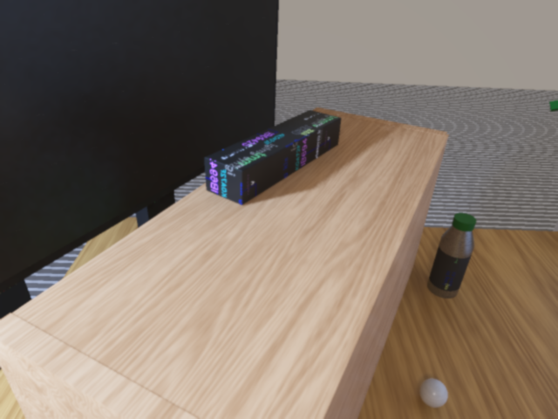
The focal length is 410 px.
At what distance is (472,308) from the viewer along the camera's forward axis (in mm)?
613

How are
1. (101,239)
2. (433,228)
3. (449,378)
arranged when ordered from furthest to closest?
(433,228), (101,239), (449,378)

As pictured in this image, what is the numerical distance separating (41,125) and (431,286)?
56.2 cm

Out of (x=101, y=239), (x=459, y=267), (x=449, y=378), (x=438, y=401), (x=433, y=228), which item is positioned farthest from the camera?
(x=433, y=228)

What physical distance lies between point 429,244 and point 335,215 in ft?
1.431

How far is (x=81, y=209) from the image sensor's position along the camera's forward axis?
0.455 m

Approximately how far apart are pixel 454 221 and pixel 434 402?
0.246 metres

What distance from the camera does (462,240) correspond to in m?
0.578

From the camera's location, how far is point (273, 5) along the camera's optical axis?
2.210 feet

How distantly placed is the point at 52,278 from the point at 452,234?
175.9 cm

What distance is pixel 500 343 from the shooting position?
1.830 ft

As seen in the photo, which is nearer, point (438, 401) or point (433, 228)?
point (438, 401)

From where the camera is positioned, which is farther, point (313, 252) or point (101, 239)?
point (101, 239)

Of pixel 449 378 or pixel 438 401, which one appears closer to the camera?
pixel 438 401

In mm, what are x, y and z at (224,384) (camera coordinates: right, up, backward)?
(-30, -96, -224)

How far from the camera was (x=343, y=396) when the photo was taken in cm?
26.5

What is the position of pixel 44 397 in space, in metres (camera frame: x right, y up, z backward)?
(-0.144, -0.116, -0.252)

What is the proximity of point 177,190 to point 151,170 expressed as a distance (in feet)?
6.646

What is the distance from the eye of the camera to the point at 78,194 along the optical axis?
0.446 metres

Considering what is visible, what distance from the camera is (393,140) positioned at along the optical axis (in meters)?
0.544

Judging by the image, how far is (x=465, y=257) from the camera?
0.587 m

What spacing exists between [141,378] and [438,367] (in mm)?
420

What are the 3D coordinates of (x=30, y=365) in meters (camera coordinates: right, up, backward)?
(-0.143, -0.090, -0.236)
